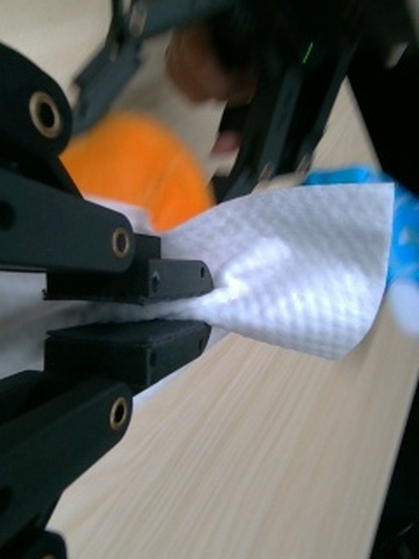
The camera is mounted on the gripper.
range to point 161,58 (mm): 272
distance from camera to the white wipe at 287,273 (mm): 111
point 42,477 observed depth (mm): 51
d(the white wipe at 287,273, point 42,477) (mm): 80
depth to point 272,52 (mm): 155
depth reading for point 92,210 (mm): 61
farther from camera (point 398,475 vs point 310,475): point 398,475
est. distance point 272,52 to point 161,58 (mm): 149
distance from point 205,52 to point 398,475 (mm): 1581
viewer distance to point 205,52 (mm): 176
